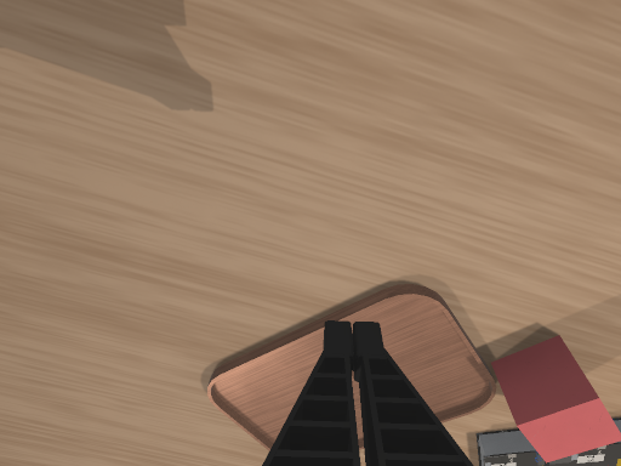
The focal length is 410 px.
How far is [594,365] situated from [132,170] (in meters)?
0.345

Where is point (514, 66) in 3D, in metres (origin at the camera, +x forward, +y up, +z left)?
(0.197, 0.080, -0.098)

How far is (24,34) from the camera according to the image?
199 mm

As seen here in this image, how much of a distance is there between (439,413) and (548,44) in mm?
275

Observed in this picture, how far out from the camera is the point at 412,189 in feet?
0.766

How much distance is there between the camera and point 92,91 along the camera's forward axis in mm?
212

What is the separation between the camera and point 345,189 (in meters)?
0.235

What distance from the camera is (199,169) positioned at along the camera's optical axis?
233 mm

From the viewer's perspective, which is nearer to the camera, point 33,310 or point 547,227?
point 547,227

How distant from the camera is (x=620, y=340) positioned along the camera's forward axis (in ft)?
0.942

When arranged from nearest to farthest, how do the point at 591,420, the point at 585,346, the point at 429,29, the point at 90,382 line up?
1. the point at 429,29
2. the point at 591,420
3. the point at 585,346
4. the point at 90,382

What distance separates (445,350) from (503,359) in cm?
4.5

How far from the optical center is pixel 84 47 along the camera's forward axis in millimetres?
201

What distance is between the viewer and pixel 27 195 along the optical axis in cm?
24.7

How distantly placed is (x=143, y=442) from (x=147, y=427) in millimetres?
25

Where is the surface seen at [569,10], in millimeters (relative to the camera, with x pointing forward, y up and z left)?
(183, 100, -116)

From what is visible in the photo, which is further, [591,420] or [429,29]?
[591,420]

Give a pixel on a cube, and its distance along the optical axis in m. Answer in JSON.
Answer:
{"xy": [554, 401], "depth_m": 0.258}

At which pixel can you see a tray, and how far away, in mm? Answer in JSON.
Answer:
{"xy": [408, 337], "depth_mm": 291}
